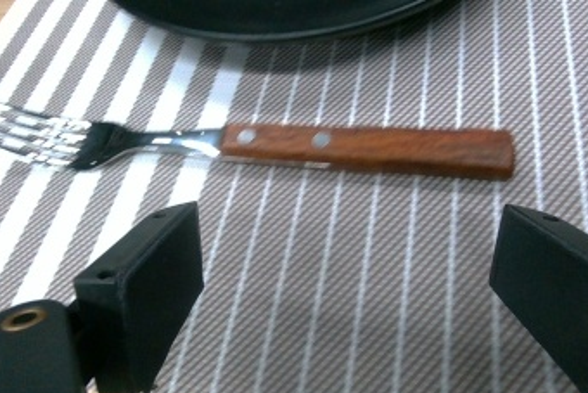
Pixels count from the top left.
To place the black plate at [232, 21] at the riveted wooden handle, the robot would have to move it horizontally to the right in the image.
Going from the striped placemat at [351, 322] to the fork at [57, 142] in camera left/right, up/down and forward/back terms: 12.1 cm left, 6.2 cm up and 4.9 cm forward.
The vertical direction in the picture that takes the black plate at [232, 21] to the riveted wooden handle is down.
